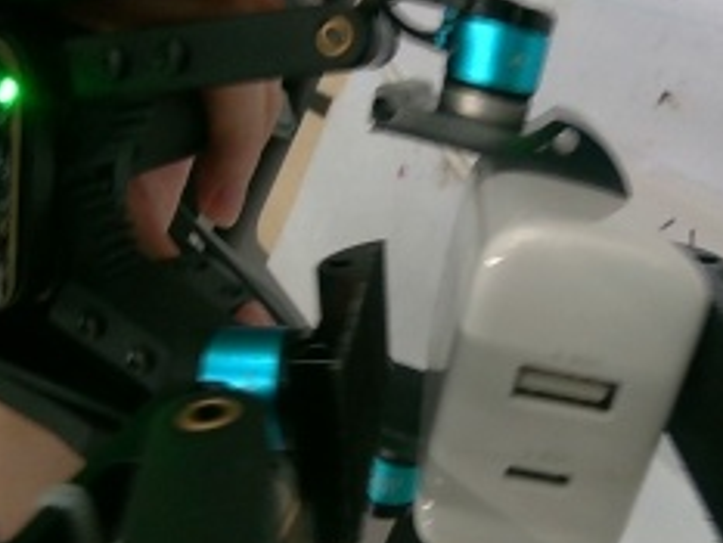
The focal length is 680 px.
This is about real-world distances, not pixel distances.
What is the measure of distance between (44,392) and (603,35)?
0.334 meters

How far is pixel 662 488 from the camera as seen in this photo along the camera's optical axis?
279mm

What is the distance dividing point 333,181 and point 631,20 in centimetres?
27.2

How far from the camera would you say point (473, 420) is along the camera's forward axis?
0.089 meters

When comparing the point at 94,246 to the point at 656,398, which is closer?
the point at 656,398

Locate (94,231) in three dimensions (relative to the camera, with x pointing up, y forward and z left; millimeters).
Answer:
(7, 130, 48)

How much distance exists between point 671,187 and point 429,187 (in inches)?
6.98

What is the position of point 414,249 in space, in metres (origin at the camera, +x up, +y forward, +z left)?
(0.015, 0.449, -0.036)

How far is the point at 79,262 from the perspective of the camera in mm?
127

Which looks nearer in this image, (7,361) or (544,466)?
(544,466)

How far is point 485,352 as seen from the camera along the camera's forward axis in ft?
0.277

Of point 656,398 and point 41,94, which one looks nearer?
point 656,398

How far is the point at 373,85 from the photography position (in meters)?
0.533

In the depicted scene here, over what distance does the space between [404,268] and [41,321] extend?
1.094 feet

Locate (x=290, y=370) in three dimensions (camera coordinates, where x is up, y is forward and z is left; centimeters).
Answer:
(-1.2, 8.3, 0.8)

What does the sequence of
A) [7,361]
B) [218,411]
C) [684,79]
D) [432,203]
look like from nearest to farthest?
[218,411] → [7,361] → [684,79] → [432,203]

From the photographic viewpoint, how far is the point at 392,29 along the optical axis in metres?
0.111

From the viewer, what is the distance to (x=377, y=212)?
49.3 cm

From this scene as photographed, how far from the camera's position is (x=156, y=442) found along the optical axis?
0.068m

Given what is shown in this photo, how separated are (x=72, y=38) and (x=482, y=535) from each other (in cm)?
10.1

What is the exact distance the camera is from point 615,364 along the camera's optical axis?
0.083m

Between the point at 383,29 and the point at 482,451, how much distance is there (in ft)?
0.221

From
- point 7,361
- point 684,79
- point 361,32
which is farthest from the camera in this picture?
point 684,79
